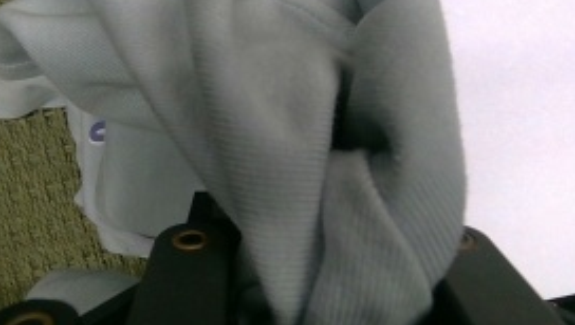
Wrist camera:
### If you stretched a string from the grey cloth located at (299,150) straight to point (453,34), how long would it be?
27.4 cm

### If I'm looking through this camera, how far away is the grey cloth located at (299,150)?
7.1 cm

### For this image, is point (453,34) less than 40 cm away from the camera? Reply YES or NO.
YES

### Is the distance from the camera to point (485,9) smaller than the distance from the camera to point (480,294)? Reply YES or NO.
NO

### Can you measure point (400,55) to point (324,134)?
1.7 cm

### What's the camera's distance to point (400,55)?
7.2 cm

